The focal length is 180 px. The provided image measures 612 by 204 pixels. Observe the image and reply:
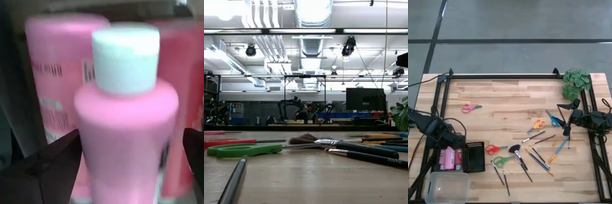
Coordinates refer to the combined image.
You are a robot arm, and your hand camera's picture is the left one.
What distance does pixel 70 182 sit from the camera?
87mm

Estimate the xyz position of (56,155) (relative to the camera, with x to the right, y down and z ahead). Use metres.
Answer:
(-0.017, 0.021, 0.073)

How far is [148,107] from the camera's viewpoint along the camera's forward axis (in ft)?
0.230

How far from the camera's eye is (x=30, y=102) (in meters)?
0.168

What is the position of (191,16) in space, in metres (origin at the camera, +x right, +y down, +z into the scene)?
(0.064, -0.061, 0.126)

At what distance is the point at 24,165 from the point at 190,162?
79mm

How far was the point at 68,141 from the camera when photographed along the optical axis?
87 millimetres

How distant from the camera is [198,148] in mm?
85

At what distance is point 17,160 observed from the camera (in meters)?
0.147

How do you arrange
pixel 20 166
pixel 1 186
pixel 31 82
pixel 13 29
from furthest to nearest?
pixel 31 82 > pixel 13 29 > pixel 20 166 > pixel 1 186

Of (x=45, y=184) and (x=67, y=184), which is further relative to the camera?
(x=67, y=184)

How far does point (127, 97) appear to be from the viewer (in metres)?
0.071

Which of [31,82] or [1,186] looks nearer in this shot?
[1,186]

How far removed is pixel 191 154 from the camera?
0.300 ft

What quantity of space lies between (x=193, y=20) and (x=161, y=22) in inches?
0.90

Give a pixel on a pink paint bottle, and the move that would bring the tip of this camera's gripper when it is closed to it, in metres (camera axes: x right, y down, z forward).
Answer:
(125, 125), offset (-0.010, -0.011, -0.039)

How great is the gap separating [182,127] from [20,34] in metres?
0.134

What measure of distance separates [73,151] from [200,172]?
6.2cm
